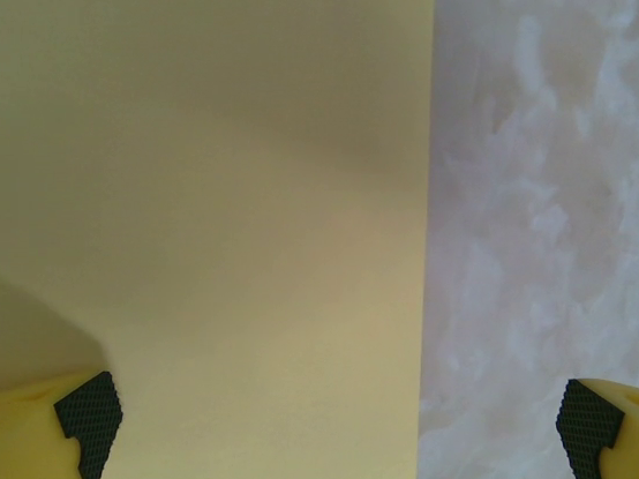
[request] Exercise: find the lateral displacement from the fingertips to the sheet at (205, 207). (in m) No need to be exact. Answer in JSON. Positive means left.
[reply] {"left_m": 0.03}
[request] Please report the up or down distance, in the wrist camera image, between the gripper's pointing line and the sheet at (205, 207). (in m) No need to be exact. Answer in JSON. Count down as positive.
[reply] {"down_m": -0.03}
